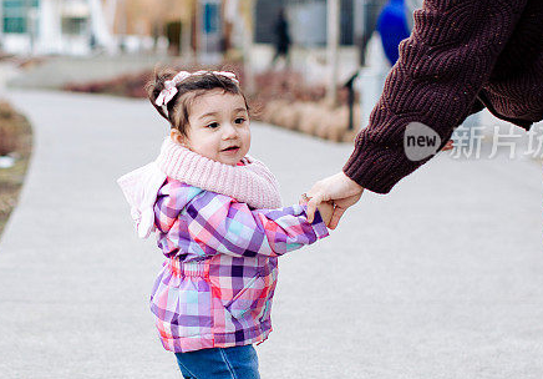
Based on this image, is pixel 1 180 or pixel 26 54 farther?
pixel 26 54

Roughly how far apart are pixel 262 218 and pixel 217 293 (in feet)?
0.75

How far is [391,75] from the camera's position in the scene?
2.37 meters

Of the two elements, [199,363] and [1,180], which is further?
[1,180]

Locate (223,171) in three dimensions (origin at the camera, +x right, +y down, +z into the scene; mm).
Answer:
(-119, -45, 2488)

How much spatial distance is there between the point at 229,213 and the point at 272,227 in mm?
109

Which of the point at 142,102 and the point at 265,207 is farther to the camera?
the point at 142,102

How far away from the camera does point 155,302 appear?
261cm

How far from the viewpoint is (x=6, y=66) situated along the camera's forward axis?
3119 centimetres

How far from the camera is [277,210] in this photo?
2528 mm

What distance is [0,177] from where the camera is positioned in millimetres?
9061

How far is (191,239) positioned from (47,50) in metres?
54.2

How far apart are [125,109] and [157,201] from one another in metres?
15.5

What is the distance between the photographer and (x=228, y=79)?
8.33ft

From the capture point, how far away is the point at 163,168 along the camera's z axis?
8.34ft

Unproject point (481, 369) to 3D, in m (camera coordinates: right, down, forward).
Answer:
(0.76, 0.65, 3.76)

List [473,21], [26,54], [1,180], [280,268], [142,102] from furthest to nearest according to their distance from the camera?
[26,54], [142,102], [1,180], [280,268], [473,21]

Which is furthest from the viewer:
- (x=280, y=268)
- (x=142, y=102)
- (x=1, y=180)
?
(x=142, y=102)

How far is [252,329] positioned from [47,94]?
23324 mm

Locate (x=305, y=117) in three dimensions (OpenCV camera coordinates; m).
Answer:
(0.43, -0.91, 12.81)

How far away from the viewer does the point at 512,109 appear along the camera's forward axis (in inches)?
101

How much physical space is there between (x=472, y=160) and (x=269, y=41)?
20867 mm

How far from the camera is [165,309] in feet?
8.39
